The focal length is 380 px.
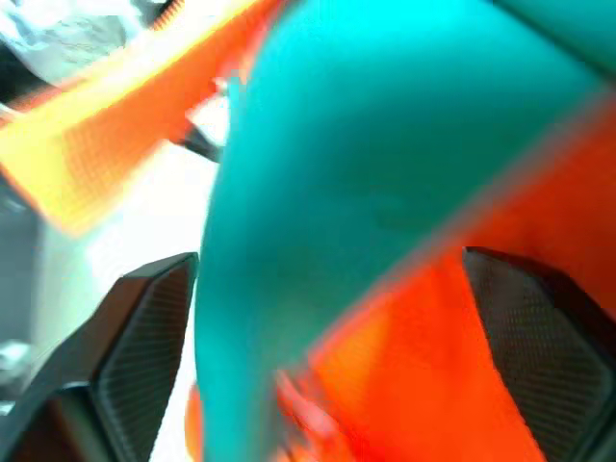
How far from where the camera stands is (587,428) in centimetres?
6.1

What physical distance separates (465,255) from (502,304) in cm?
1.4

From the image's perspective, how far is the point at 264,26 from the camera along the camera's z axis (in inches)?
3.97

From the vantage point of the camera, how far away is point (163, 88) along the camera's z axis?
4.69 inches

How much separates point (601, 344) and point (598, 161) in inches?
1.70

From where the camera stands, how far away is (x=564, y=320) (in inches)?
2.57

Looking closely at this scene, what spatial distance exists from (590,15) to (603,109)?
20mm

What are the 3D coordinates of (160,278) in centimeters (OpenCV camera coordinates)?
(-2.9, 1.0, 7.7)

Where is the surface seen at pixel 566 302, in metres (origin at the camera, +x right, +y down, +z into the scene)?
(0.048, 0.013, 0.068)

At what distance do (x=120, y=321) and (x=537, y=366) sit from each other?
78 millimetres

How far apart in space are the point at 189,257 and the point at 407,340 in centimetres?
6.3

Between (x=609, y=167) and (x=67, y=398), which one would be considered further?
(x=609, y=167)

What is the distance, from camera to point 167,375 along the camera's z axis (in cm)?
8.0

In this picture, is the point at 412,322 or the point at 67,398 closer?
the point at 67,398

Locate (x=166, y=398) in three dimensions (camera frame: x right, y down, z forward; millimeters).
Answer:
(-29, 35, 79)

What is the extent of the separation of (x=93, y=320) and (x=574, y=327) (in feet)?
0.272

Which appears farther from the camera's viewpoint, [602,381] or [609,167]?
[609,167]

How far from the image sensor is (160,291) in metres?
0.077

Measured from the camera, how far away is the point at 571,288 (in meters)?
0.072

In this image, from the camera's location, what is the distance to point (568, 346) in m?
0.065

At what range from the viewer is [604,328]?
0.062 meters
